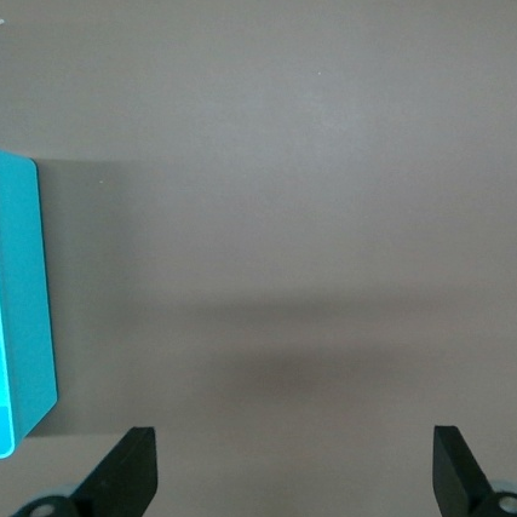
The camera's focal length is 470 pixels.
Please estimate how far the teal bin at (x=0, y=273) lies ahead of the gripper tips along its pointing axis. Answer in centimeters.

About 29.8 centimeters

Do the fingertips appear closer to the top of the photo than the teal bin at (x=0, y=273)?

No

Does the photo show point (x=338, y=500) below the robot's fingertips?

Yes

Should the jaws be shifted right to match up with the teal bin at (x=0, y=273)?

No

